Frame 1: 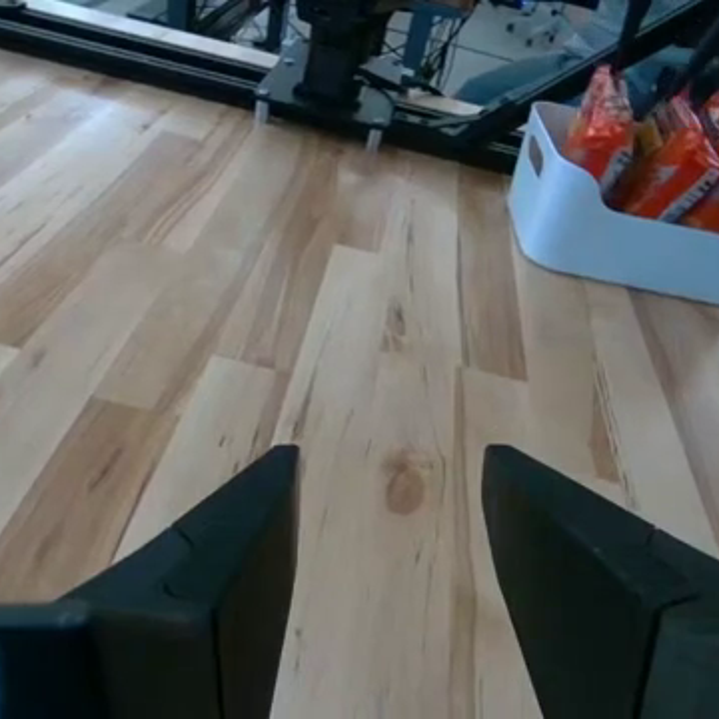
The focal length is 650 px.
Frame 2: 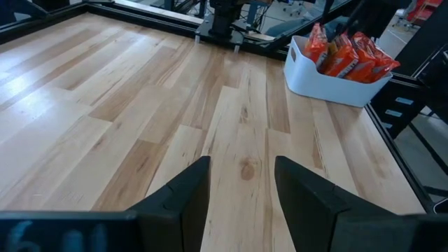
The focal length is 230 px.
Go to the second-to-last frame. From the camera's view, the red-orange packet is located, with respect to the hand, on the right.
